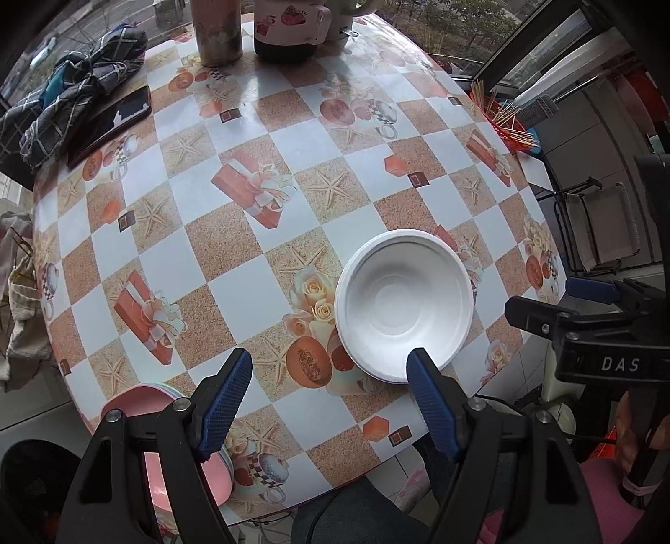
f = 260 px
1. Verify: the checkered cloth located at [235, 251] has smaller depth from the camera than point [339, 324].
no
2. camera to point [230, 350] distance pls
22.7 cm
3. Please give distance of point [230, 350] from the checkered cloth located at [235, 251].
9.5 cm
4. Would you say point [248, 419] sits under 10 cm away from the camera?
no
